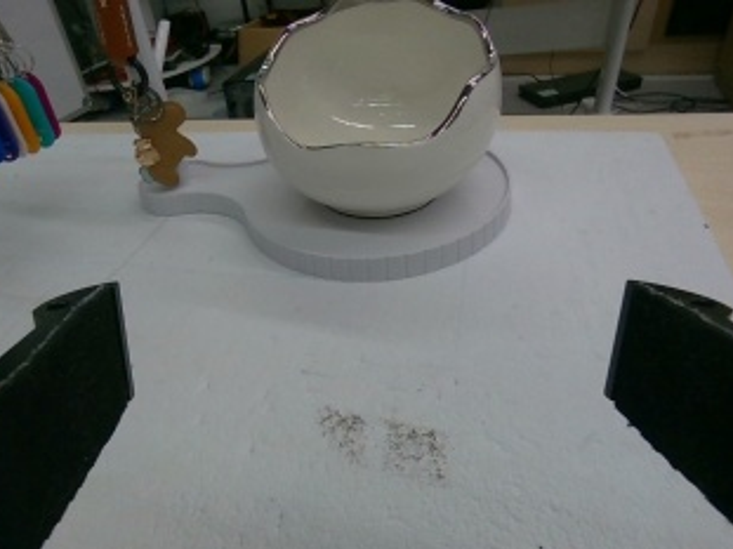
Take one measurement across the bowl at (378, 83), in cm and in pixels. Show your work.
True size ~ 12.4 cm
Edges: (255, 108), (498, 108)
Size in pixels = 498 - 255 = 243 px
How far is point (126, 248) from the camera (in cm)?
32.9
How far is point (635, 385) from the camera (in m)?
0.087
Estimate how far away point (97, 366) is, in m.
0.082
